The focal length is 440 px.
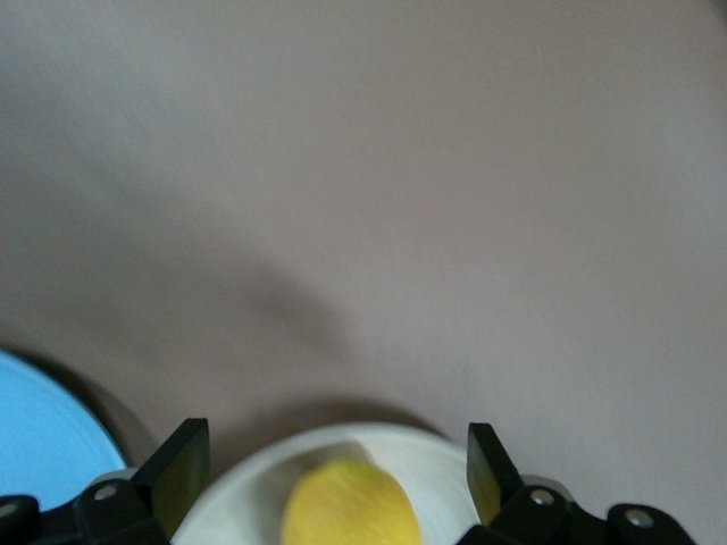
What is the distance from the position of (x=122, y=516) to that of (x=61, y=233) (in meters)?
0.152

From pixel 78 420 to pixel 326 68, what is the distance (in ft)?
0.660

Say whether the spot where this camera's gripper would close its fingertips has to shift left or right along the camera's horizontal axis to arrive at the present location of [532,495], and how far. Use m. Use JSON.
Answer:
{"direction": "right", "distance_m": 0.050}

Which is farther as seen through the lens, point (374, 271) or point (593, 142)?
point (593, 142)

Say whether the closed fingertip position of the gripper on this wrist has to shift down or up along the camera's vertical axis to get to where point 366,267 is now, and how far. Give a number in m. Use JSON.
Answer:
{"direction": "up", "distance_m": 0.067}

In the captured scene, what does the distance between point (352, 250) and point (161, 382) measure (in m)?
0.114

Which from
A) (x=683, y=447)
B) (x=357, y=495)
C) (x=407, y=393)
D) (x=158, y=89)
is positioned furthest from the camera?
(x=683, y=447)

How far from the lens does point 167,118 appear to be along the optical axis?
207mm

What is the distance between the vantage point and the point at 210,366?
0.218m

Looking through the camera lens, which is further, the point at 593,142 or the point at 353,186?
the point at 593,142

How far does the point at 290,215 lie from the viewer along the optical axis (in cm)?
22.2

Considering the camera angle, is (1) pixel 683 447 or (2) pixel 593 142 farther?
(1) pixel 683 447

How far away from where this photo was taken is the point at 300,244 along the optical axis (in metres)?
0.224

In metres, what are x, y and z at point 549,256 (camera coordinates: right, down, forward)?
(0.105, -0.012, 0.253)

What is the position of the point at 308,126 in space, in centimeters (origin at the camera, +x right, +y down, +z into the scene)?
(-2.9, -7.6, 22.1)

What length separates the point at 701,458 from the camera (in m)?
0.283

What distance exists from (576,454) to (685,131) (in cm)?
20.8

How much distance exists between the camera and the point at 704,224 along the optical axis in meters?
0.274

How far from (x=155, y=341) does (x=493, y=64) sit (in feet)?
0.747

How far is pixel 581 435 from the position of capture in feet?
0.867

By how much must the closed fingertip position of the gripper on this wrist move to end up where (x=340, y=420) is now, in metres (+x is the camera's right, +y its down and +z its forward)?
(-0.004, 0.014, 0.069)

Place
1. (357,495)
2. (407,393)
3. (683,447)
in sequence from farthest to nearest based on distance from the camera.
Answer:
1. (683,447)
2. (407,393)
3. (357,495)

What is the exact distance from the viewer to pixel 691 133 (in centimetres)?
26.7

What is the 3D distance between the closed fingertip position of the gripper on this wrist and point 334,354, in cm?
7.0

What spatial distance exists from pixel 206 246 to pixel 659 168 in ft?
0.870

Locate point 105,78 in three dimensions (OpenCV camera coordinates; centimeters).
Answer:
(-12.1, -9.2, 20.1)

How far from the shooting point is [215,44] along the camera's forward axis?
0.687 feet
